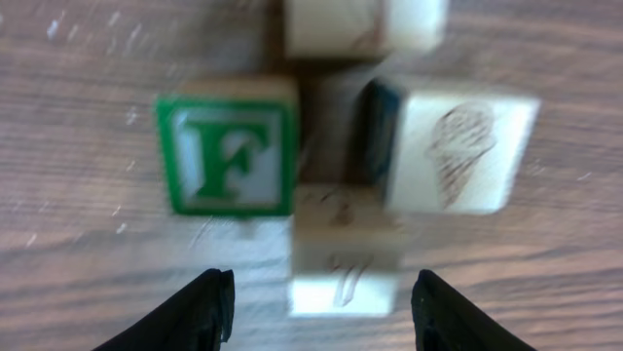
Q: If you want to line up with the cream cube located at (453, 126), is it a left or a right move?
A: right
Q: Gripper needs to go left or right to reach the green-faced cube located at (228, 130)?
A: My answer: left.
